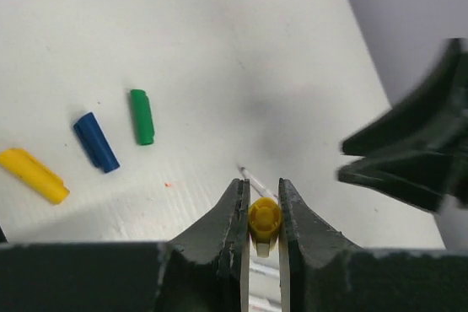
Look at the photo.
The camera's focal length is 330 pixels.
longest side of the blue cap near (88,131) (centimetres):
4
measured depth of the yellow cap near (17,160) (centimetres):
19
